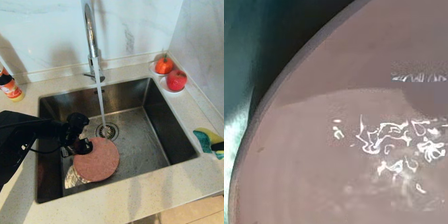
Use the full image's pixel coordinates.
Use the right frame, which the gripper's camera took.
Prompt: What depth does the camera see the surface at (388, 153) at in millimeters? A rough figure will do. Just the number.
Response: 144

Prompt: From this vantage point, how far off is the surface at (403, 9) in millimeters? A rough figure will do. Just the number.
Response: 112

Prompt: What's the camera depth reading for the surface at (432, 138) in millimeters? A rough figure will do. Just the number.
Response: 144

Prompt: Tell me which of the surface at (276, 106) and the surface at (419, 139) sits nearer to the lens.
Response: surface at (276, 106)

